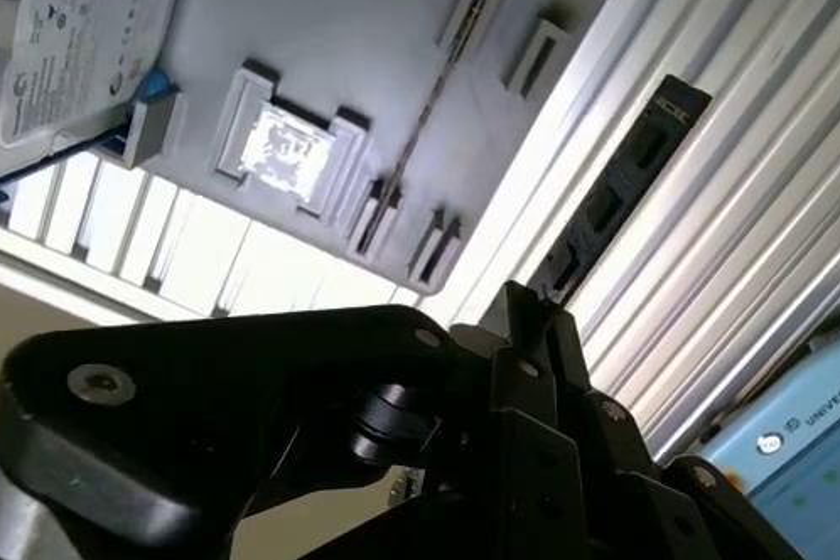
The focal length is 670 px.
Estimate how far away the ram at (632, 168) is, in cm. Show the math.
Actual size: about 5.3 cm
Endpoints: (545, 293), (689, 87)
Size in pixels = sqrt((689 - 545)^2 + (293 - 87)^2) = 251 px
Distance = focal length * actual size / size in pixels = 670 * 5.3 / 251 = 14.1 cm
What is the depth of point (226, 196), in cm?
34.3
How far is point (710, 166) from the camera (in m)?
0.359
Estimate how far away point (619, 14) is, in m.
0.317
